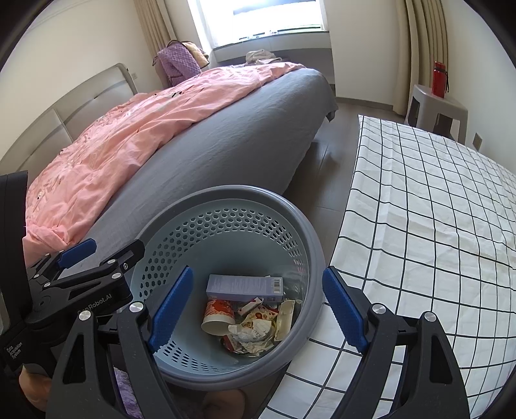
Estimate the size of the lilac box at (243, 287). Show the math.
Actual size: about 14.8 cm
Endpoints: (206, 287), (283, 289)
Apparent size = sqrt((283 - 206)^2 + (289 - 287)^2) = 77 px
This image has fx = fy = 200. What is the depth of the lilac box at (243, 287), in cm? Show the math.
Distance from the camera = focal length * actual size / apparent size = 200 * 14.8 / 77 = 38.4 cm
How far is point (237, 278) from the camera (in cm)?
37.8
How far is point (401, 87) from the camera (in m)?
1.04
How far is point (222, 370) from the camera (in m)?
0.18
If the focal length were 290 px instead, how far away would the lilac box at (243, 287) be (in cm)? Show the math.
Distance from the camera = focal length * actual size / apparent size = 290 * 14.8 / 77 = 55.7 cm
